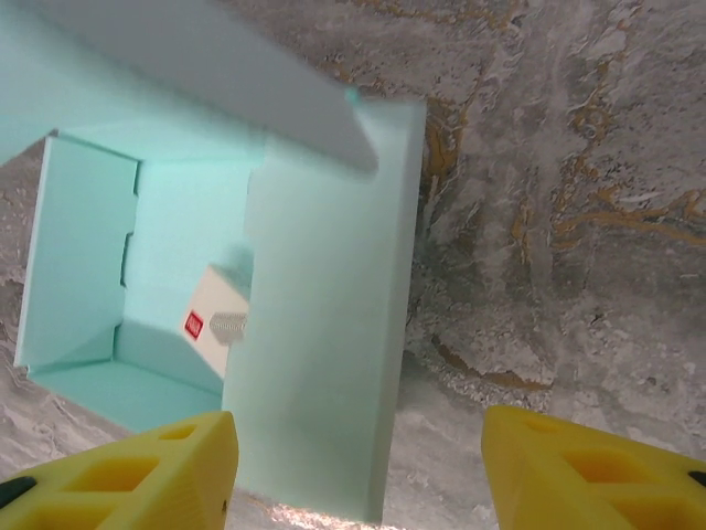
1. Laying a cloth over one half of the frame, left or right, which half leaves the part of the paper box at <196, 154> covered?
left
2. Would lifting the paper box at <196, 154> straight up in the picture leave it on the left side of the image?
yes
